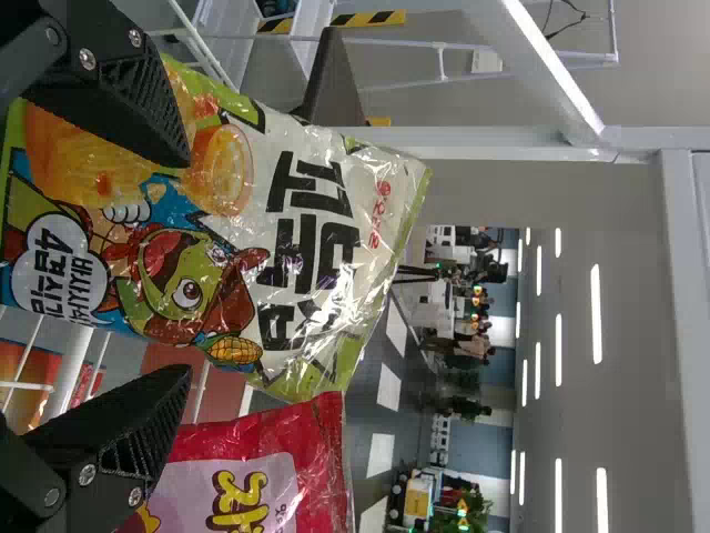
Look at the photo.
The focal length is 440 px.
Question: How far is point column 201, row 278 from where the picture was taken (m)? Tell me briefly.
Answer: About 0.214 m from the camera.

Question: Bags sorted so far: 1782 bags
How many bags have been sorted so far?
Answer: 1782 bags

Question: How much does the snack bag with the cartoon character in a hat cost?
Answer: The photo doesn't show its price, so I can't tell.

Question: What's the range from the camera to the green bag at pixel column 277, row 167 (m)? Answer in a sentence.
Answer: It's about 0.226 m away.

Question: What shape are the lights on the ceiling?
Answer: Long, thin strips

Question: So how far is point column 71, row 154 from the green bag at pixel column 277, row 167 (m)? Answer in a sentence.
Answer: My estimate is 0.091 m.

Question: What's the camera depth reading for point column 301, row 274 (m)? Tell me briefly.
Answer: Around 0.230 m.

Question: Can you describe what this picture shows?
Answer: Black gripper fingers are around a colorful snack bag with Korean writing, next to a red bag, with a large indoor room and people in the background, all seen turned sideways.

